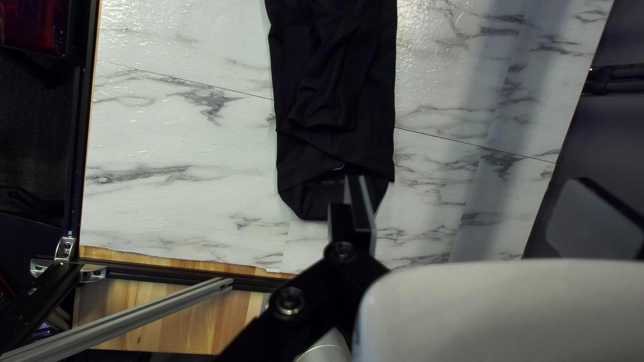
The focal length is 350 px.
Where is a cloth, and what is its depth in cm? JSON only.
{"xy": [332, 35], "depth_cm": 48.0}
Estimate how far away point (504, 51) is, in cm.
58.0
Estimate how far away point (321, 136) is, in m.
0.52
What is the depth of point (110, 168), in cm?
51.0
